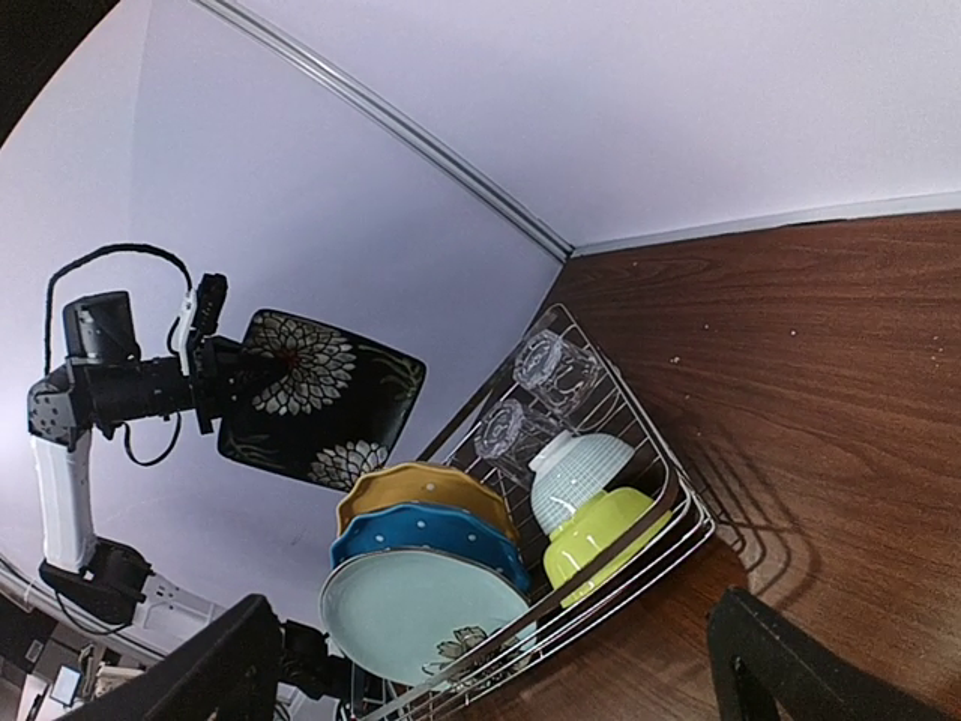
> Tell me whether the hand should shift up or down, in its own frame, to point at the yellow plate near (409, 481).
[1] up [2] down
2
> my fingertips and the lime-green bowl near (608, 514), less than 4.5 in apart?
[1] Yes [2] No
2
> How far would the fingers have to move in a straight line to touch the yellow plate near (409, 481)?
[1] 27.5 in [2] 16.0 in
2
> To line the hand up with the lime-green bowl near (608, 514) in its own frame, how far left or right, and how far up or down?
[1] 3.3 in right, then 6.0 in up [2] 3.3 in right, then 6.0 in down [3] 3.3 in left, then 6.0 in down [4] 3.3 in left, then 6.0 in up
2
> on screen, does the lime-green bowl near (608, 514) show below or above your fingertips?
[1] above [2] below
1
